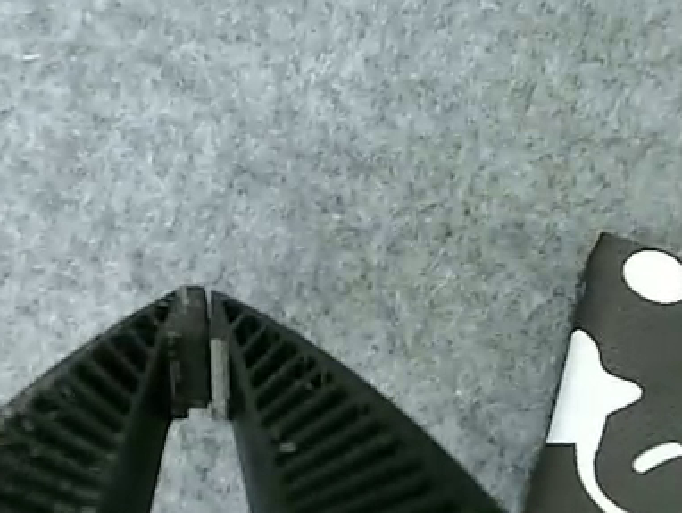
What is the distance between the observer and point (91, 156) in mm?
150

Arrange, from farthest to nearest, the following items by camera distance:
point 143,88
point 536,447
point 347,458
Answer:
point 536,447 > point 143,88 > point 347,458

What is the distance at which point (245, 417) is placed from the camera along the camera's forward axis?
0.105 meters

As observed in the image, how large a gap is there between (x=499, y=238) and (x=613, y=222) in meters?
0.024

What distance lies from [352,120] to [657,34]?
0.067 meters

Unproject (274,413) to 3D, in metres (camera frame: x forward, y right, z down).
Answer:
(0.103, -0.008, 0.019)

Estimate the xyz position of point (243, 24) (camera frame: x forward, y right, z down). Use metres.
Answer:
(0.154, -0.019, -0.045)

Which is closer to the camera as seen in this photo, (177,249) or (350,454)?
(350,454)

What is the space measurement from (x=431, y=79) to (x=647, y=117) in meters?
0.047

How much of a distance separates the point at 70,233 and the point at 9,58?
1.39 inches

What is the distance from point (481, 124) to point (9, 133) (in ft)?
0.305

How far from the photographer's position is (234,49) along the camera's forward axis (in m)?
0.154

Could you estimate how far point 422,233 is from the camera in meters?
0.167

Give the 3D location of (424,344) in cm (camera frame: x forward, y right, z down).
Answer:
(16.9, 1.6, 1.7)

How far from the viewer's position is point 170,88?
5.99 inches

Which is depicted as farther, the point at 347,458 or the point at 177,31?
the point at 177,31

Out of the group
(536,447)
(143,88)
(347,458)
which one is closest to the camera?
(347,458)

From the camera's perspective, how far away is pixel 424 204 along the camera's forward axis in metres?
0.166

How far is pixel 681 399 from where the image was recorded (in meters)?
0.169

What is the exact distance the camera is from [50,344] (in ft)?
0.499

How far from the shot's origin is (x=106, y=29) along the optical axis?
0.487 feet

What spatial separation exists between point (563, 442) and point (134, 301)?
8.7cm

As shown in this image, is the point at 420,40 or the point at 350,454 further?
the point at 420,40
